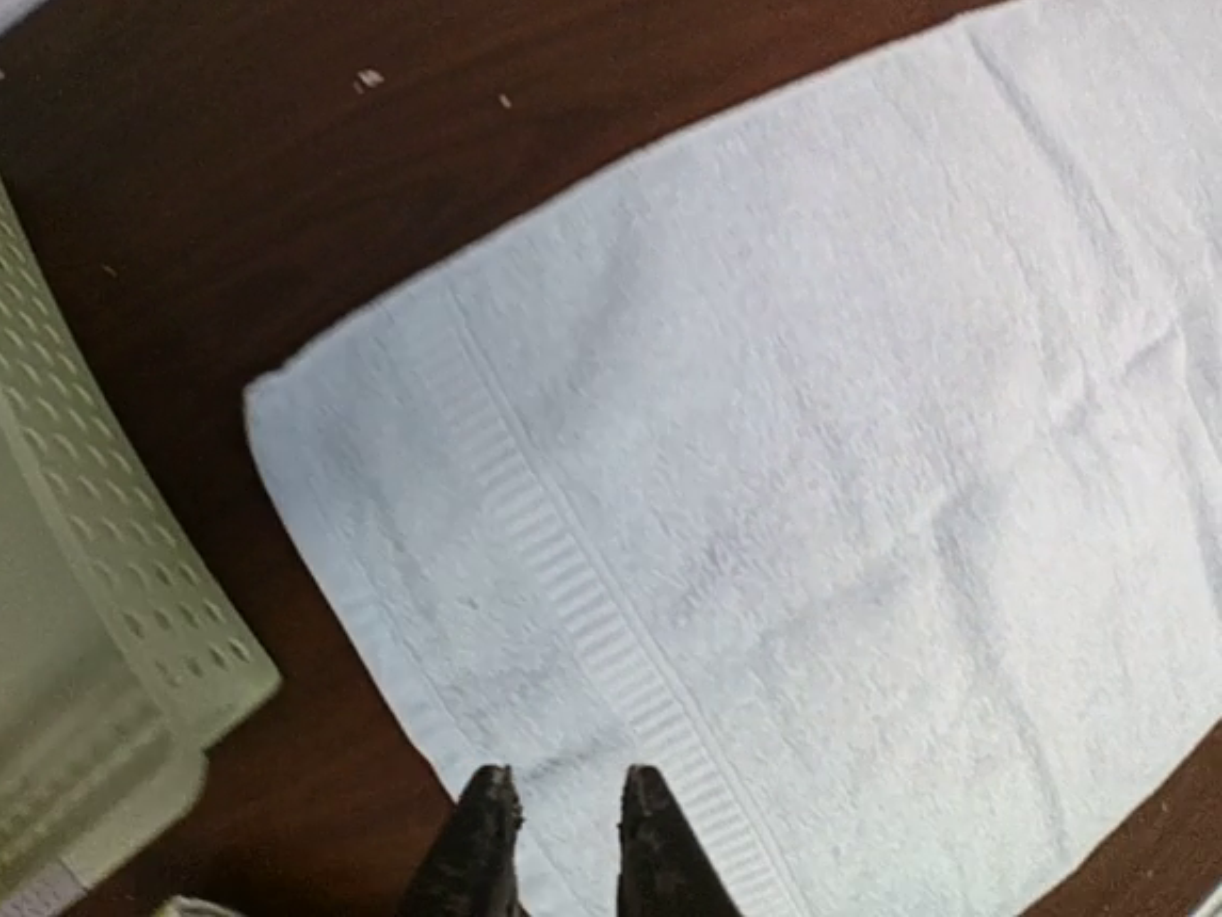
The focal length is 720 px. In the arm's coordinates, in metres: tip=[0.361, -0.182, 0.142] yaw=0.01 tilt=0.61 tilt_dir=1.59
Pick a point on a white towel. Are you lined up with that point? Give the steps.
White towel: pixel (783, 474)
Going straight down, the gripper lands at: (566, 666)
Offset right in the picture ≈ 0.072 m
Offset up in the picture ≈ 0.062 m
Picture right, in the arm's axes = (cos(yaw), sin(yaw)) = (cos(0.01), sin(0.01)) = (1.000, 0.010)
Picture up, in the arm's axes = (-sin(yaw), cos(yaw)) = (-0.010, 1.000)
Move = offset right × picture right + offset up × picture up = 0.072 × (1.000, 0.010) + 0.062 × (-0.010, 1.000) = (0.071, 0.063) m
Target = tip + move = (0.361, -0.182) + (0.071, 0.063) = (0.432, -0.119) m
Length of the move = √(0.071² + 0.063²) = 0.095 m
Lined up (within 0.02 m)? 0.095 ≥ 0.02, so no
